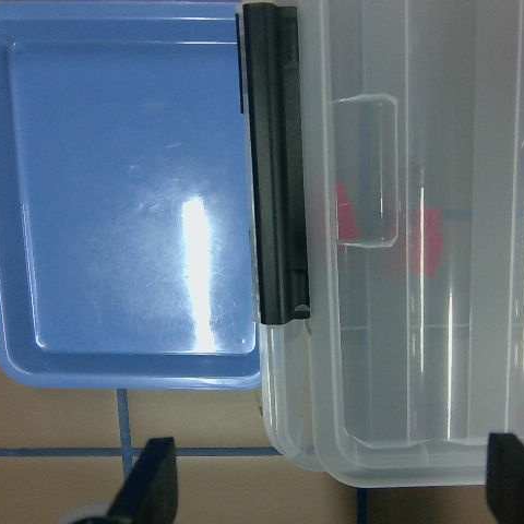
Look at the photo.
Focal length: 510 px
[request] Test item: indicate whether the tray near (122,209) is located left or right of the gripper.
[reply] left
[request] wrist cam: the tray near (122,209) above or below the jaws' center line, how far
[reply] 2.9 inches up
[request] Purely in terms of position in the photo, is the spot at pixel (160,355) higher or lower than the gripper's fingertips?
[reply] higher
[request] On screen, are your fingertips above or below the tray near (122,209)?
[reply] below
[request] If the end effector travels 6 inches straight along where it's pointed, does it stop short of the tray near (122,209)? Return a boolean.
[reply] true
